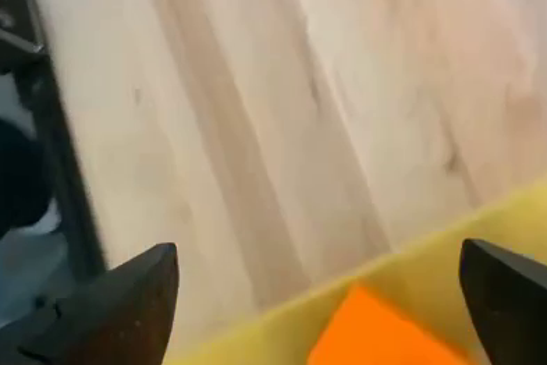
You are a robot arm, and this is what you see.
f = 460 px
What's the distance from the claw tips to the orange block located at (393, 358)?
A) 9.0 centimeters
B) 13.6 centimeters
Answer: A
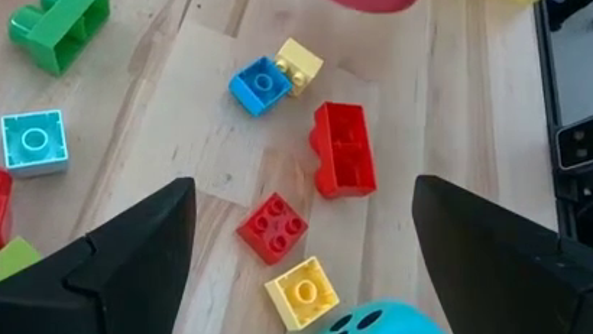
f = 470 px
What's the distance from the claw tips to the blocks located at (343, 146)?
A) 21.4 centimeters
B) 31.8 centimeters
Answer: A
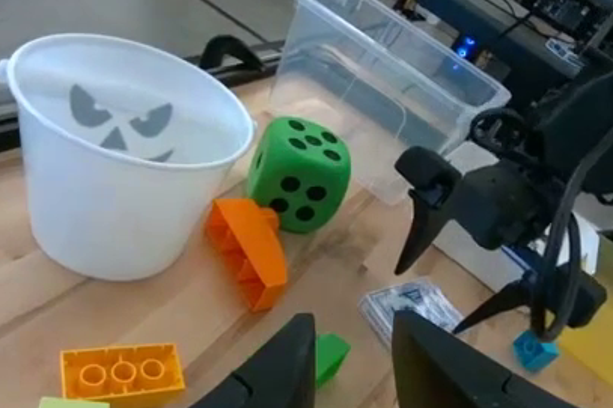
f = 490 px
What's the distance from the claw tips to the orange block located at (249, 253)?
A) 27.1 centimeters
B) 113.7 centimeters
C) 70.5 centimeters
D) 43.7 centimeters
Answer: A
